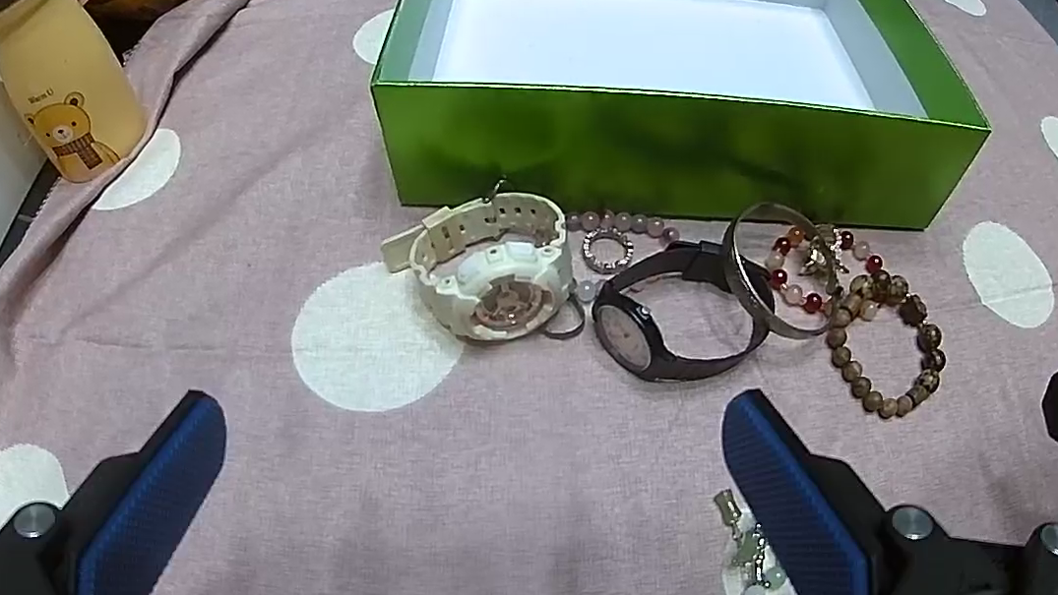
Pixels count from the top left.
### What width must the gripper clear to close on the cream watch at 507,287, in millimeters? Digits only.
59

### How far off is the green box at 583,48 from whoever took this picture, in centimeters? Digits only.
34.8

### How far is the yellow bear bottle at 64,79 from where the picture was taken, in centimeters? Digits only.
26.8

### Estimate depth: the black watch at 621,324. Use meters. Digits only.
0.216

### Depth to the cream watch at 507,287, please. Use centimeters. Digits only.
21.6

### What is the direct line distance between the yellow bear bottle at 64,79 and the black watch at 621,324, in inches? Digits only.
12.0

